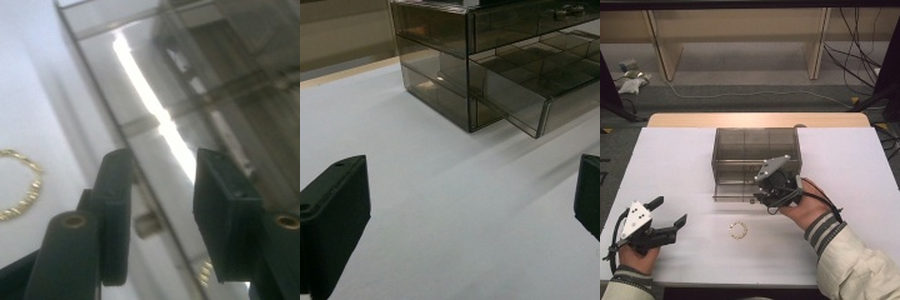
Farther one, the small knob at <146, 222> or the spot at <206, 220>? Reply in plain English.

The small knob at <146, 222> is more distant.

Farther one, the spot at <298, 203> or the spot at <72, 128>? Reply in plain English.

The spot at <72, 128> is more distant.

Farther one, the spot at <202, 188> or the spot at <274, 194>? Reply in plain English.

The spot at <274, 194> is more distant.

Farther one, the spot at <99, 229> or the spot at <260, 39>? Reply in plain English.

The spot at <260, 39> is more distant.

